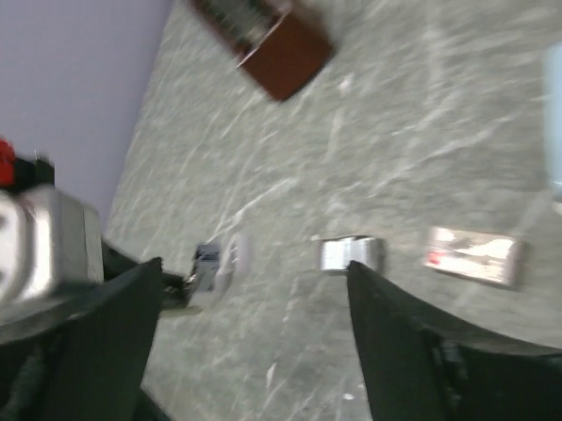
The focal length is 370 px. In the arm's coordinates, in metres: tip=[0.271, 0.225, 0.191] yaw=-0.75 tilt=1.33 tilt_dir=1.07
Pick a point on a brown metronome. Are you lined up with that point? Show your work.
Brown metronome: at (280, 42)
Going straight down, the gripper lands at: (438, 310)
Offset right in the picture: about -0.092 m
Offset up in the picture: about 0.271 m
Picture right, in the arm's axes = (cos(yaw), sin(yaw)) = (cos(-0.75), sin(-0.75)) = (0.732, -0.682)
Picture up, in the arm's axes = (-sin(yaw), cos(yaw)) = (0.682, 0.732)
Move = offset right * picture right + offset up * picture up = -0.092 * (0.732, -0.682) + 0.271 * (0.682, 0.732) = (0.117, 0.261) m
Target = tip + move = (0.271, 0.225) + (0.117, 0.261) = (0.388, 0.486) m
Distance to move = sqrt(0.117^2 + 0.261^2) = 0.286 m
Lined up (within 0.02 m)? 0.286 >= 0.02, so no
